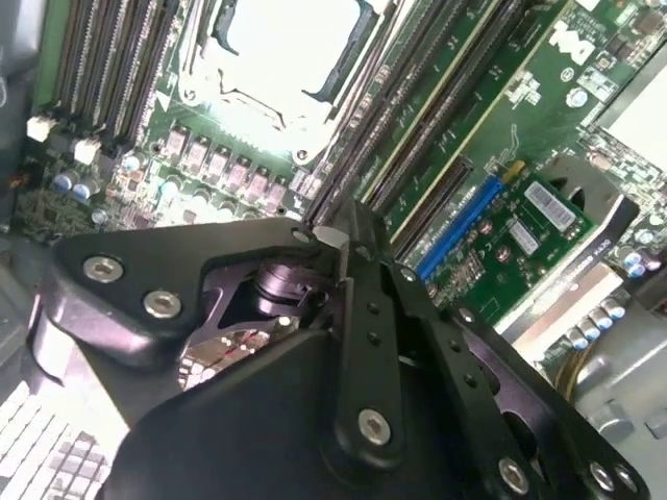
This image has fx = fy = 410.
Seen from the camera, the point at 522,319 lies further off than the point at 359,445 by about 9.5 centimeters.
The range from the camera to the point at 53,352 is 7.2 centimeters.
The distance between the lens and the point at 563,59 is 17.2 centimeters.
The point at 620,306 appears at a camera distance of 22.9 centimeters.
